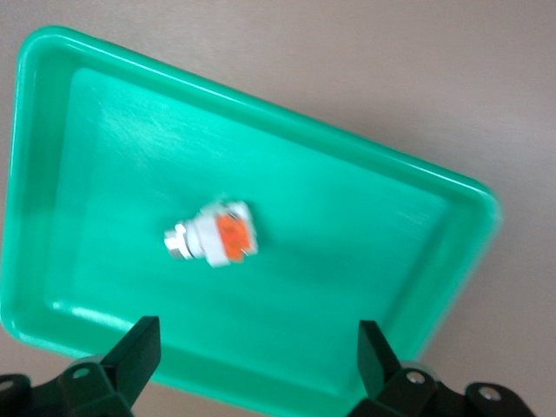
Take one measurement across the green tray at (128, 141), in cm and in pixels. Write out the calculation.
Actual size ≈ 33.4 cm
Edges: (10, 171), (433, 330)
Apparent size = sqrt((433 - 10)^2 + (330 - 171)^2) = 452 px
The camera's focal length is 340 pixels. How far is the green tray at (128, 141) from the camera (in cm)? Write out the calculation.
Distance from the camera = focal length * actual size / apparent size = 340 * 33.4 / 452 = 25.1 cm
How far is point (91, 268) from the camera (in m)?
0.284
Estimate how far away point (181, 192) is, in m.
0.260
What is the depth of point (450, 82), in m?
0.229
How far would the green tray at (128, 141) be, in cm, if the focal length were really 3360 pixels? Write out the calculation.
Distance from the camera = focal length * actual size / apparent size = 3360 * 33.4 / 452 = 248.3 cm
